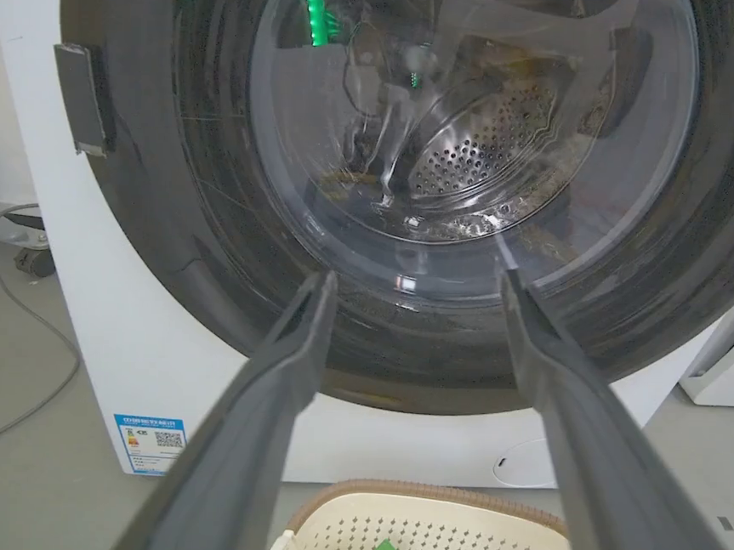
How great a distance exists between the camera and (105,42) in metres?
0.239

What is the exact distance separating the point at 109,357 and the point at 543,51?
0.456 metres

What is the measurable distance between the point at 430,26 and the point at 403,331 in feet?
0.773

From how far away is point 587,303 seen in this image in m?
0.337

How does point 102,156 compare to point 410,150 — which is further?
point 410,150

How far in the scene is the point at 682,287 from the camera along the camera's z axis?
0.302 m

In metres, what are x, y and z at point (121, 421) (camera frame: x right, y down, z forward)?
(-0.254, 0.152, 0.467)

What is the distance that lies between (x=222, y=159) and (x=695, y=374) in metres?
0.866

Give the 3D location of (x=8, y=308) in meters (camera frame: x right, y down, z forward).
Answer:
(-0.612, 0.056, 0.777)

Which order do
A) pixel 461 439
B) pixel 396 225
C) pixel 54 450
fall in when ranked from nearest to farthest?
pixel 396 225 < pixel 461 439 < pixel 54 450

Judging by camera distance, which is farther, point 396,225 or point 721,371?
point 721,371

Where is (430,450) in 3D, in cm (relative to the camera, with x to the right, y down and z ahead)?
(7.4, 20.5, 48.5)

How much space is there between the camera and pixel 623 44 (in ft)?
0.869

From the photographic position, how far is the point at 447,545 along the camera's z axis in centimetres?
42.8

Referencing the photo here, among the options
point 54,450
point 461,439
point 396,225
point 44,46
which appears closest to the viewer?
point 44,46

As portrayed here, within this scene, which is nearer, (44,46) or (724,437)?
(44,46)

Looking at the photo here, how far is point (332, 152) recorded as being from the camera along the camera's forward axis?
33.2cm

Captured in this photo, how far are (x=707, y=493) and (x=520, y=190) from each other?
61.5 cm

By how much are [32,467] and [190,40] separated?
0.570 metres

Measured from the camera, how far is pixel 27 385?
2.144 ft

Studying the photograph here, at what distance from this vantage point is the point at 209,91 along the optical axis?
27.1 cm

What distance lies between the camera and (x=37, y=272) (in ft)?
2.761

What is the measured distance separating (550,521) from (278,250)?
355mm
